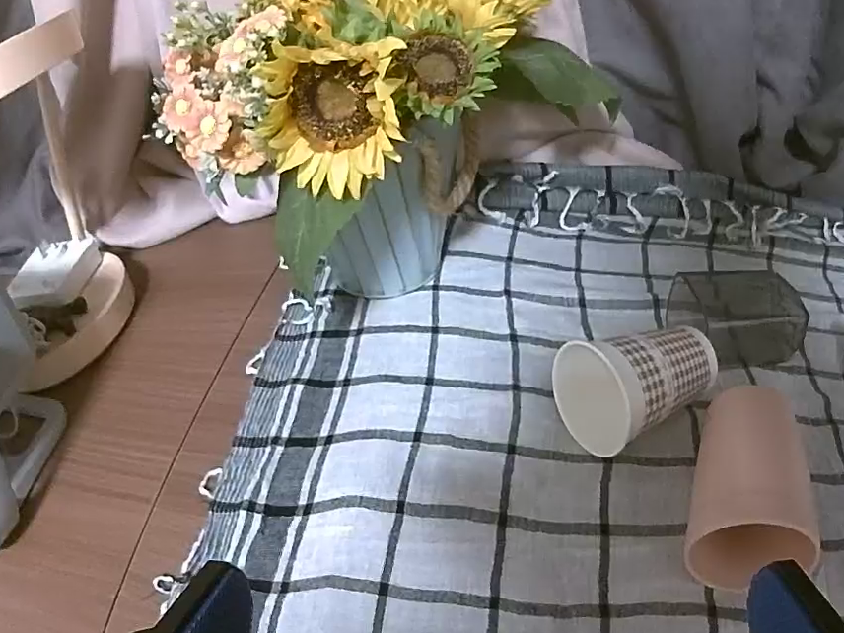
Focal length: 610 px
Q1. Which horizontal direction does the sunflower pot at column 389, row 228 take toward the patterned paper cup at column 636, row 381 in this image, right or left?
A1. Right.

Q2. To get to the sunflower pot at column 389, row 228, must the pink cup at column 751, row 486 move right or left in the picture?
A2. Left.

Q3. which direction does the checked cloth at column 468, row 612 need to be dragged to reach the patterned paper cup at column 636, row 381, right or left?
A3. Right.

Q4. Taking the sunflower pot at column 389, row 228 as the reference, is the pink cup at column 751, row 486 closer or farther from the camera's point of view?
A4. Closer.

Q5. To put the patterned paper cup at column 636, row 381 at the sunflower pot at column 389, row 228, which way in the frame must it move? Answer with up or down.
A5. Up.

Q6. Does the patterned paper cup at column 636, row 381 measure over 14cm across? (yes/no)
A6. No.

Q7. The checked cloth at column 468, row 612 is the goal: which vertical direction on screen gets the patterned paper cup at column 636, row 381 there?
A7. Down.

